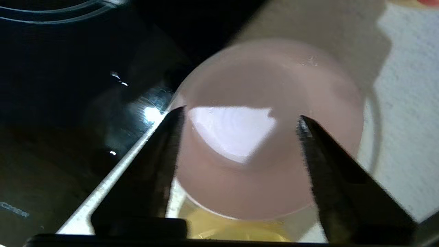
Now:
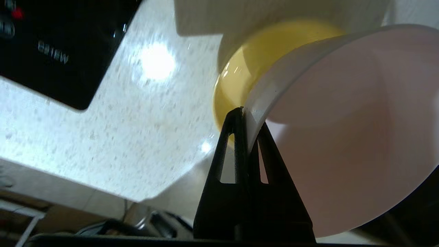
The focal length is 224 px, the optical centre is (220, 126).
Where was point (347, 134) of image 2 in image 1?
out of view
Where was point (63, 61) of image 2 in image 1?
[24, 216]
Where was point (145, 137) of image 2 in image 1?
out of view
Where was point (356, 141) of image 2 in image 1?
out of view
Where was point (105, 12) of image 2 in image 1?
[75, 181]
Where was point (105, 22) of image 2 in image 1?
[74, 187]
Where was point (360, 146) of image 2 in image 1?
out of view
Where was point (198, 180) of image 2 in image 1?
out of view
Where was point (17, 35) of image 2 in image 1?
out of view
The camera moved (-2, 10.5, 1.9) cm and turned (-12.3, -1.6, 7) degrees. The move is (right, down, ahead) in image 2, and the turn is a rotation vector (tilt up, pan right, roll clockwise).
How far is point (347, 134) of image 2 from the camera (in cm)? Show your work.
Same point in image 1: out of view, so can't triangulate
Estimated depth ≈ 16.3 cm
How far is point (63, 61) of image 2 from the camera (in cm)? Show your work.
Same point in image 1: (24, 216)
Lens distortion: small
With the camera's turn undone = (24, 216) rotated by (12.3, 1.6, -7) degrees = (56, 183)
Parallax in y = 183 - 61 = 122 px
Pixels from centre = 183 - 126 = 57 px
Depth = (focal length * move down - pixels from centre * move ahead) / parallax = (224 * 10.5 - 57 * 1.9) / 122 = (2352 - 108.3) / 122 = 2243.7 / 122 = 18.4 cm
